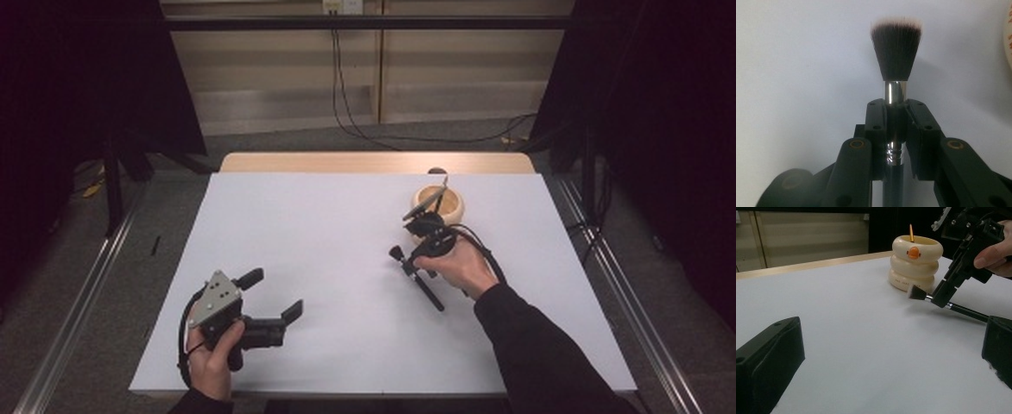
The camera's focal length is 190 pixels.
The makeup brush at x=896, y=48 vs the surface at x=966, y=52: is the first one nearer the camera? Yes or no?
yes

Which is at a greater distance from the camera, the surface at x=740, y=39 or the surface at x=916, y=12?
Probably the surface at x=740, y=39.

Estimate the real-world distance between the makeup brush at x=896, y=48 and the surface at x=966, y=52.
That's roughly 69 mm.

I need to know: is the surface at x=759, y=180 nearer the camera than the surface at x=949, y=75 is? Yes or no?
no

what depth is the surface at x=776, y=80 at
Roughly 154 mm.

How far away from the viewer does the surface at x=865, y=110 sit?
The camera is 136 mm from the surface at x=865, y=110.

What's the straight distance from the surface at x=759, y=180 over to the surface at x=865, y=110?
Estimated: 107 mm.

